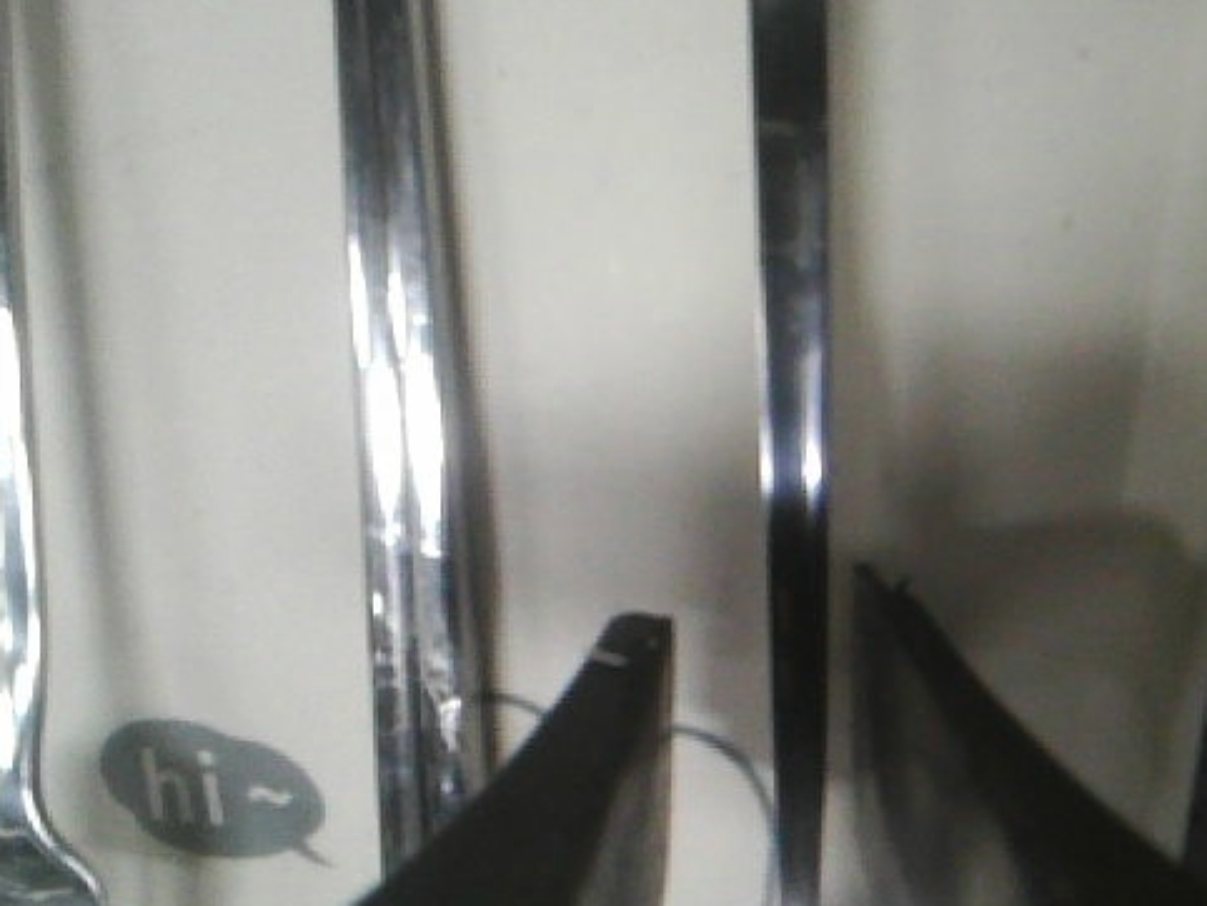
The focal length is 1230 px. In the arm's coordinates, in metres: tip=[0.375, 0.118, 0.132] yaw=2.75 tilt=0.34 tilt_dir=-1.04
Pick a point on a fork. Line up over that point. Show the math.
Fork: pixel (28, 899)
Spot straight below the gripper: (812, 647)
Error right in the picture ≈ -0.096 m
Error up in the picture ≈ -0.037 m
Picture right, in the arm's axes = (cos(yaw), sin(yaw)) = (cos(2.75), sin(2.75)) = (-0.924, 0.382)
Picture up, in the arm's axes = (-sin(yaw), cos(yaw)) = (-0.382, -0.924)
Move = error right · picture right + error up · picture up = -0.096 · (-0.924, 0.382) + (-0.037) · (-0.382, -0.924) = (0.103, -0.002) m
Target = tip + move = (0.375, 0.118) + (0.103, -0.002) = (0.478, 0.116) m
Distance to move = √(0.103² + (-0.002)²) = 0.103 m
Lined up before moving (within 0.02 m)? 0.103 ≥ 0.02, so no
